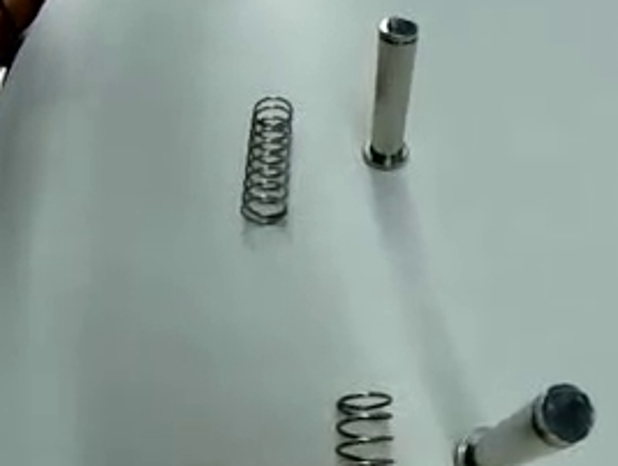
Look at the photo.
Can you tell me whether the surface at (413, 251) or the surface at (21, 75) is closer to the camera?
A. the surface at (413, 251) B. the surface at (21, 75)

A. the surface at (413, 251)

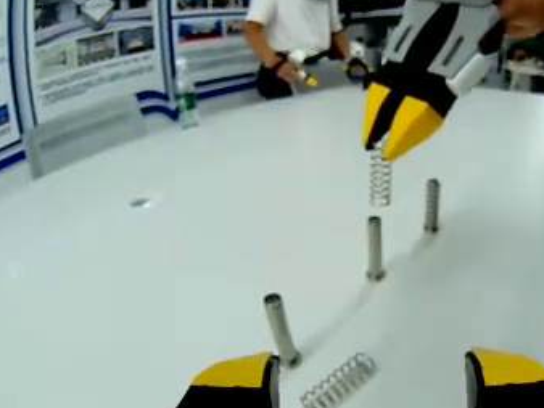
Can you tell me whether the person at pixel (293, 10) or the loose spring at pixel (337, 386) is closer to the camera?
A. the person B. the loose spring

B. the loose spring

